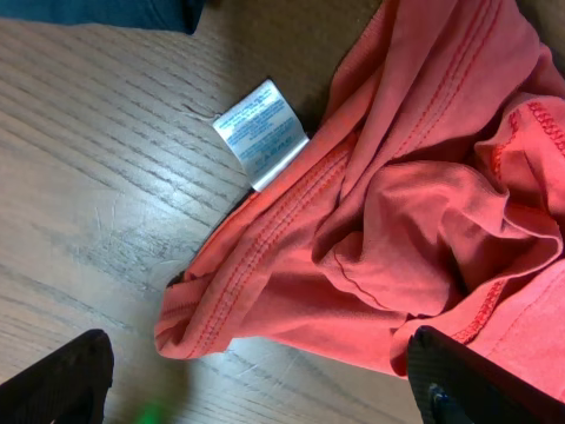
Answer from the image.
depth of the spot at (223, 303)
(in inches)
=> 6.2 inches
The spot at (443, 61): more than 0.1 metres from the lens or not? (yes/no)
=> yes
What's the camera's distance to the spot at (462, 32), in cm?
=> 13.0 centimetres
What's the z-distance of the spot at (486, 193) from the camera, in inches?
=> 5.5 inches
